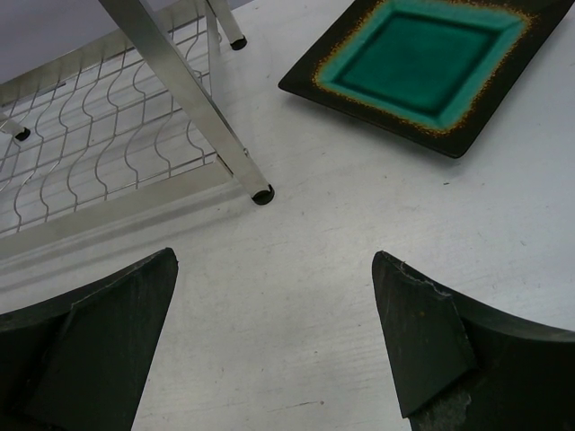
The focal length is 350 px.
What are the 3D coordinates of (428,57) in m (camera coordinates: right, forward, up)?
(0.142, 0.354, 0.166)

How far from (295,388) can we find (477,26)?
1.253ft

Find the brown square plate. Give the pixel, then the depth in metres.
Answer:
(418, 58), 0.357 metres

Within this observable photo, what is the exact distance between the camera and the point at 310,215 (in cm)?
32.6

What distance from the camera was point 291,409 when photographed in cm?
25.6

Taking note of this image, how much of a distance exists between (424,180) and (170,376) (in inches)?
10.89

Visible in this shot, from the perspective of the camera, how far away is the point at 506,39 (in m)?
0.329

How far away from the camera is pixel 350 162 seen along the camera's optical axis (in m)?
0.338

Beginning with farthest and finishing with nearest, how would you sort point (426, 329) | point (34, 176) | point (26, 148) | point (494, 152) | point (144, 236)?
point (26, 148) → point (34, 176) → point (144, 236) → point (494, 152) → point (426, 329)

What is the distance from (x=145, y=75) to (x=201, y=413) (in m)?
0.467

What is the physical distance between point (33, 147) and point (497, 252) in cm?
62.4

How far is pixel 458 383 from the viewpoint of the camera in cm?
7.6

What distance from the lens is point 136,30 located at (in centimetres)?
19.5

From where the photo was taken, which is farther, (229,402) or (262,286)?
(262,286)

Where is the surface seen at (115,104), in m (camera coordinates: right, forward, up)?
(-0.250, 0.506, 0.169)

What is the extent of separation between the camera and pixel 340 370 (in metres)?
0.258

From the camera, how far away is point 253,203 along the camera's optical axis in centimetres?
35.2

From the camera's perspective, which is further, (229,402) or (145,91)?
(145,91)
